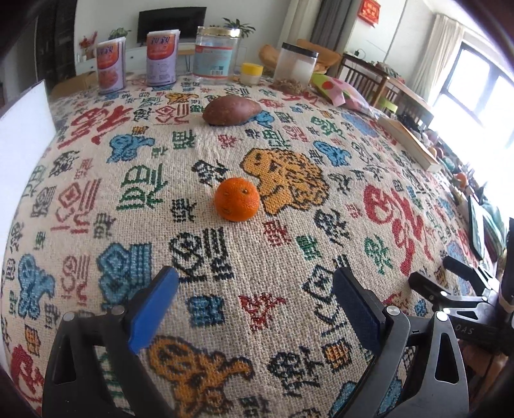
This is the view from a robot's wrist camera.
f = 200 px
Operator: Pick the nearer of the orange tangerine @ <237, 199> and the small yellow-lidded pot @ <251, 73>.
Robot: orange tangerine
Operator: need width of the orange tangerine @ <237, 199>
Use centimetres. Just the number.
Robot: 3.3
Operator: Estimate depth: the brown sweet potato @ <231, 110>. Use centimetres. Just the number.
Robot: 21.0
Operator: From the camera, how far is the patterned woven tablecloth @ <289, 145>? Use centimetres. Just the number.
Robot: 23.2
